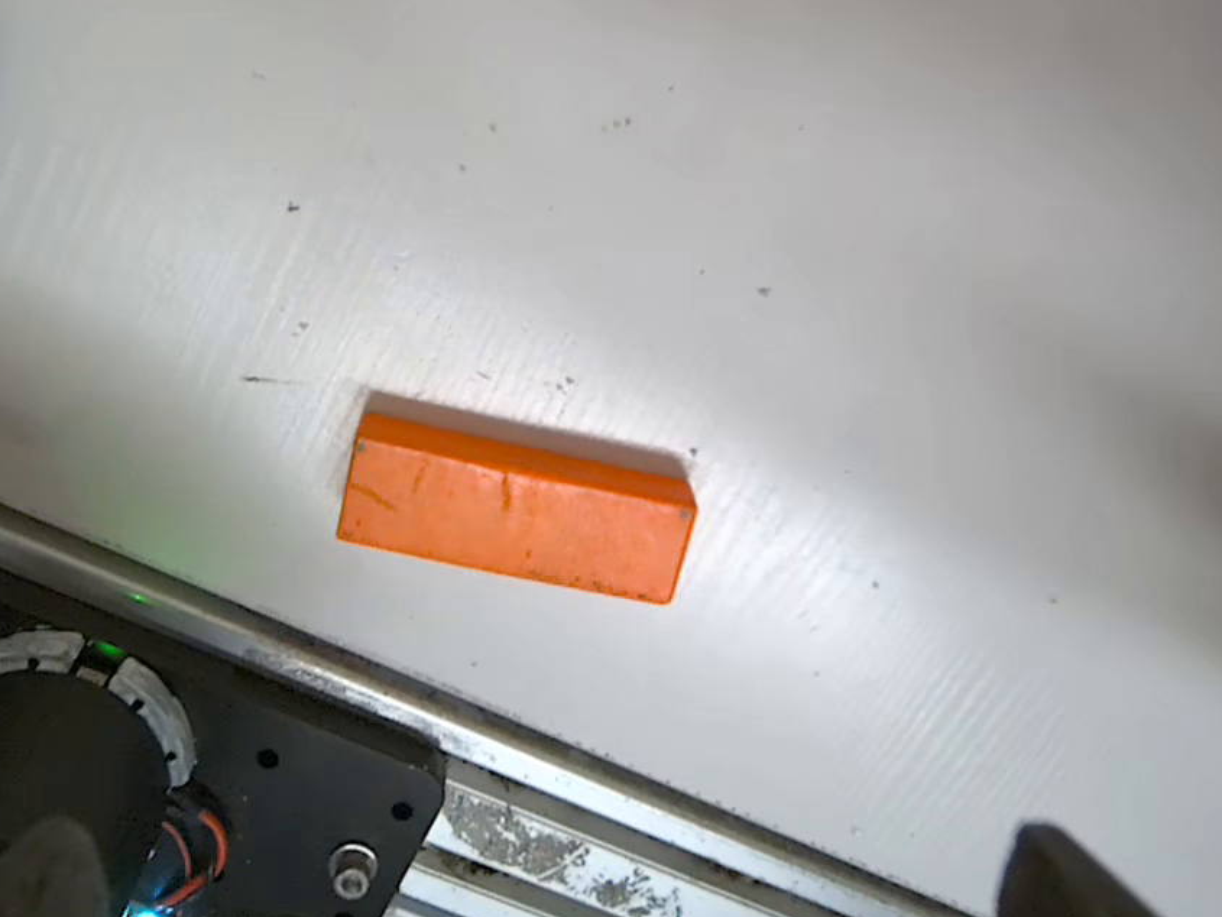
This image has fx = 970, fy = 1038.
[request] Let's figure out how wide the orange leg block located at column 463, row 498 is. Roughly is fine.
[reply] About 3 cm across.
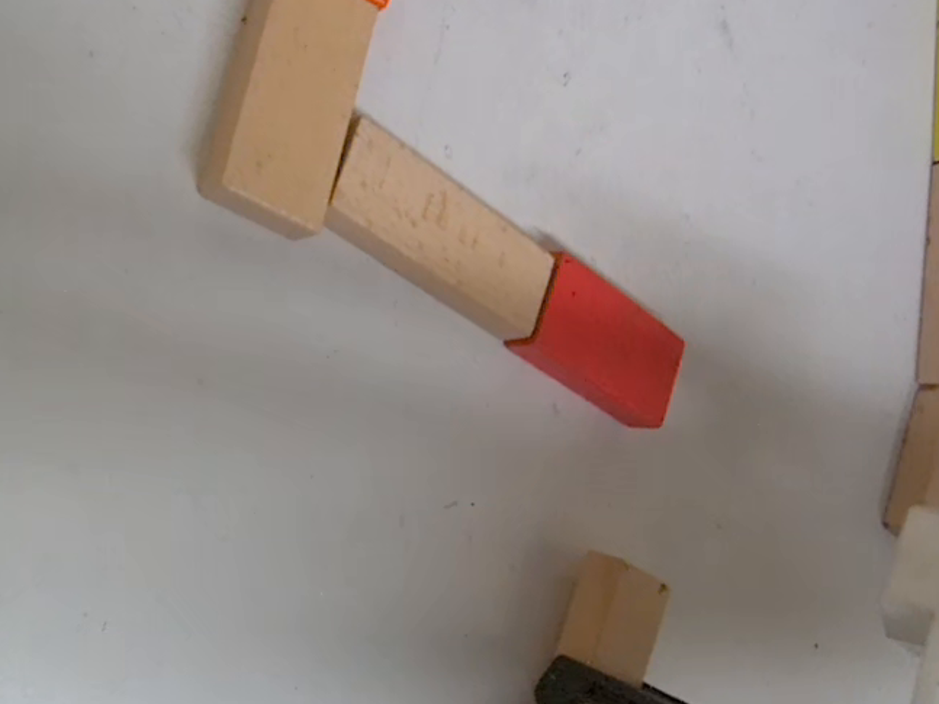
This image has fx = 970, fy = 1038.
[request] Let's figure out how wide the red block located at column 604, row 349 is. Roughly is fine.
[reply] About 3 cm across.
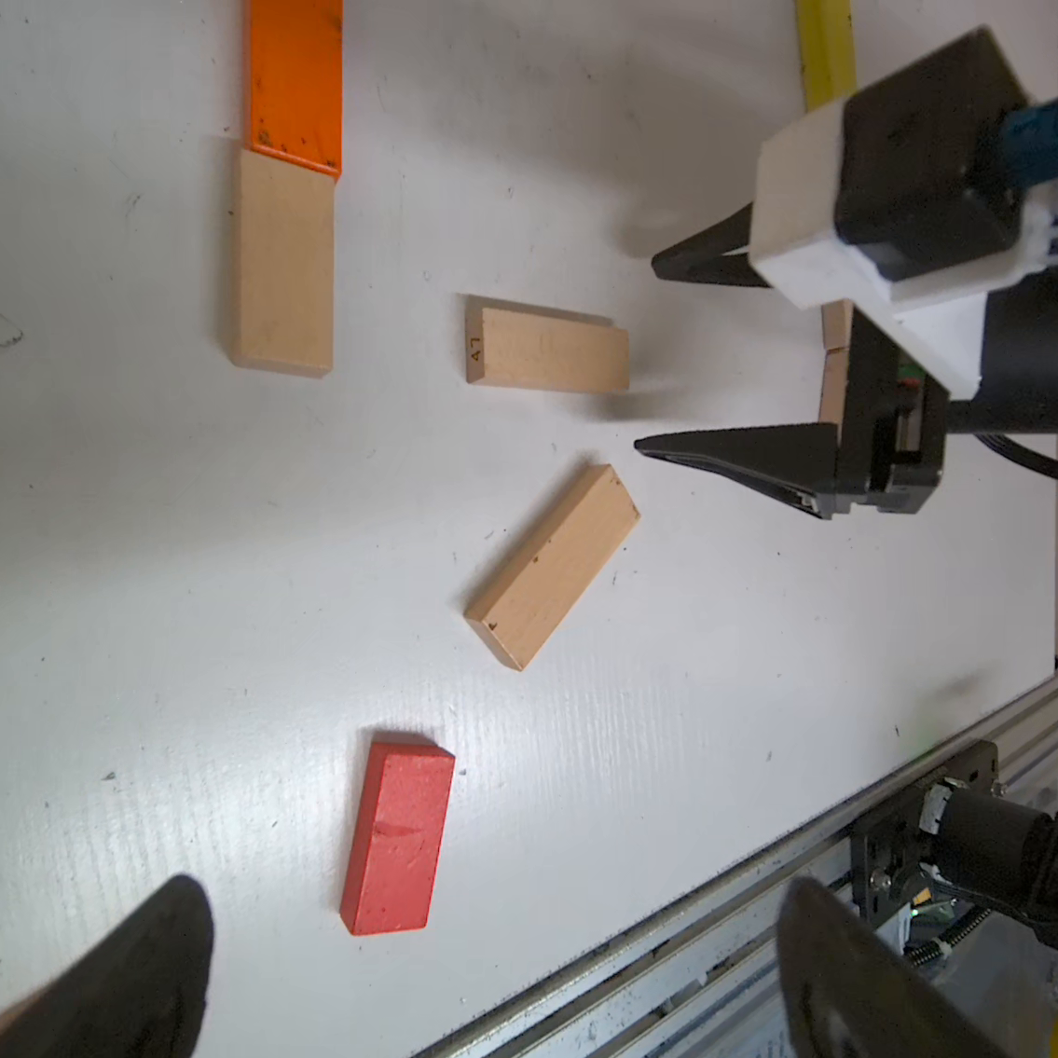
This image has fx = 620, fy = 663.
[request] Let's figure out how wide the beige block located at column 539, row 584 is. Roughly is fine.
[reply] About 3 cm across.
